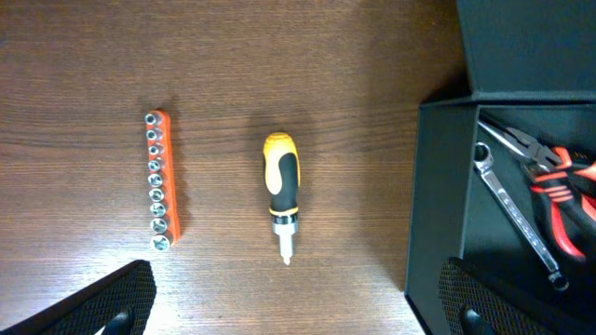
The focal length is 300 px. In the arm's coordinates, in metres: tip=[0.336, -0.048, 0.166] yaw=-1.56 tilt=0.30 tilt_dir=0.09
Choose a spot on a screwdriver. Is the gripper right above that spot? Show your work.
Screwdriver: pixel (282, 164)
Where the gripper would land: (302, 175)
Gap right in the image ≈ -0.015 m
Gap up in the image ≈ 0.014 m
Image right, in the arm's axes = (cos(yaw), sin(yaw)) = (cos(-1.56), sin(-1.56)) = (0.011, -1.000)
Image up, in the arm's axes = (-sin(yaw), cos(yaw)) = (1.000, 0.011)
Move = gap right · image right + gap up · image up = -0.015 · (0.011, -1.000) + 0.014 · (1.000, 0.011) = (0.014, 0.015) m
Target = tip + move = (0.336, -0.048) + (0.014, 0.015) = (0.350, -0.033) m
Distance to move = √(0.014² + 0.015²) = 0.021 m
Lined up (within 0.02 m)? 0.021 ≥ 0.02, so no
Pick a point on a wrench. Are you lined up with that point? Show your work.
Wrench: pixel (482, 156)
Where the gripper would land: (302, 175)
Gap right in the image ≈ 0.153 m
Gap up in the image ≈ 0.020 m
Image right, in the arm's axes = (cos(yaw), sin(yaw)) = (cos(-1.56), sin(-1.56)) = (0.011, -1.000)
Image up, in the arm's axes = (-sin(yaw), cos(yaw)) = (1.000, 0.011)
Move = gap right · image right + gap up · image up = 0.153 · (0.011, -1.000) + 0.020 · (1.000, 0.011) = (0.022, -0.153) m
Target = tip + move = (0.336, -0.048) + (0.022, -0.153) = (0.358, -0.201) m
Distance to move = √(0.022² + (-0.153)²) = 0.155 m
Lined up (within 0.02 m)? 0.155 ≥ 0.02, so no
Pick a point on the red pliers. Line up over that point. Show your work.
Red pliers: pixel (560, 168)
Where the gripper would land: (302, 175)
Gap right in the image ≈ 0.211 m
Gap up in the image ≈ 0.012 m
Image right, in the arm's axes = (cos(yaw), sin(yaw)) = (cos(-1.56), sin(-1.56)) = (0.011, -1.000)
Image up, in the arm's axes = (-sin(yaw), cos(yaw)) = (1.000, 0.011)
Move = gap right · image right + gap up · image up = 0.211 · (0.011, -1.000) + 0.012 · (1.000, 0.011) = (0.014, -0.211) m
Target = tip + move = (0.336, -0.048) + (0.014, -0.211) = (0.350, -0.259) m
Distance to move = √(0.014² + (-0.211)²) = 0.211 m
Lined up already (within 0.02 m)? 0.211 ≥ 0.02, so no
